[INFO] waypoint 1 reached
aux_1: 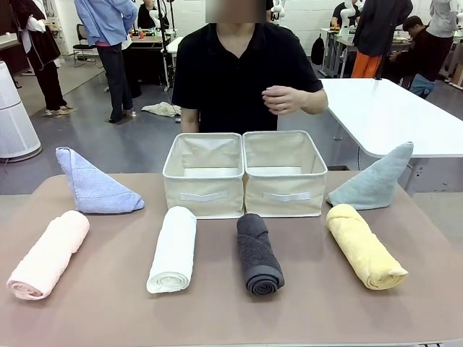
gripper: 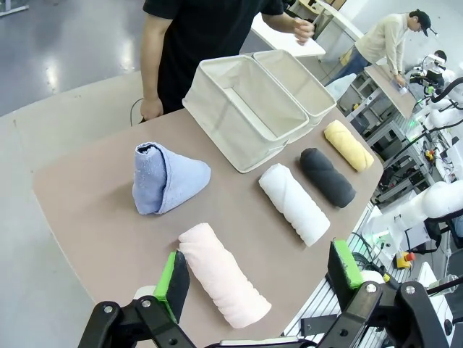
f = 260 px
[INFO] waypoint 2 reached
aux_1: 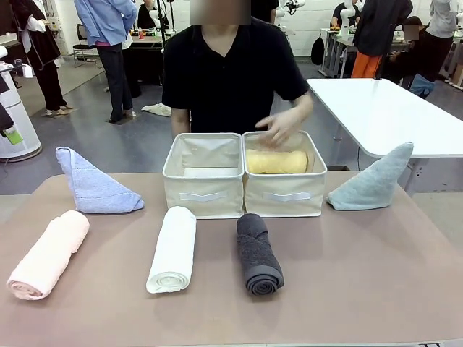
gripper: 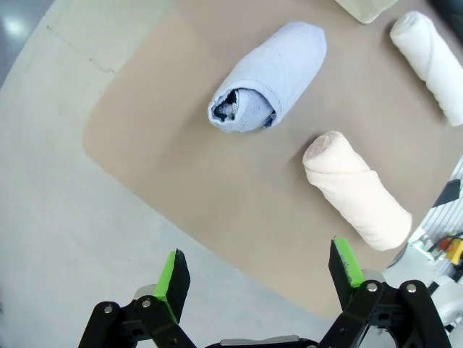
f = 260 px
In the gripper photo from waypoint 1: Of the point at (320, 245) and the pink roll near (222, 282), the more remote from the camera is the point at (320, 245).
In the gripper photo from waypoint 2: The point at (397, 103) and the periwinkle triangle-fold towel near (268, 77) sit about 312 mm from each other.
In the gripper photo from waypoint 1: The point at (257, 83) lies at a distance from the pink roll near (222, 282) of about 585 mm.
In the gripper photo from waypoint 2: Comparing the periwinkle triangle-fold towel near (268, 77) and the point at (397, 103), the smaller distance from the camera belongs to the periwinkle triangle-fold towel near (268, 77).
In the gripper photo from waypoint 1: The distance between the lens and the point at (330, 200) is 766 mm.
